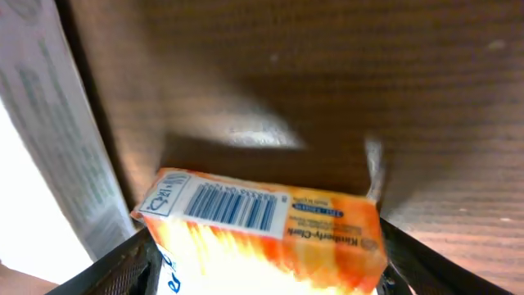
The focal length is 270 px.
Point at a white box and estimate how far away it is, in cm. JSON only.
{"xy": [33, 123], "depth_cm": 6.2}
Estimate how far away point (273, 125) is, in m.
0.080
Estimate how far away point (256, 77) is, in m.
0.073
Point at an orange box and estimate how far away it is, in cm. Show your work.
Location: (270, 238)
Opposite edges: (144, 222), (387, 257)
Apparent size = √((387 − 144)² + (257 − 222)²) = 246 px
Physical size ≈ 6.5 cm
Depth = focal length × physical size ÷ apparent size = 270 × 6.5 ÷ 246 = 7.1 cm
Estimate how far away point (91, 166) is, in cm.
8.0
